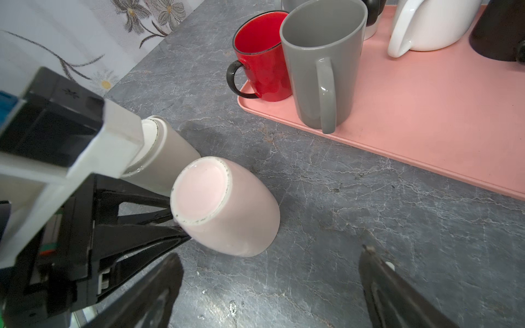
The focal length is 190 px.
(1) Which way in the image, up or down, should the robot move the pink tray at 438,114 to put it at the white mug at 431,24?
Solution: up
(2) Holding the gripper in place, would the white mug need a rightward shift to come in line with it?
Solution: No.
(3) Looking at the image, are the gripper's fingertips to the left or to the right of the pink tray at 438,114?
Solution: left
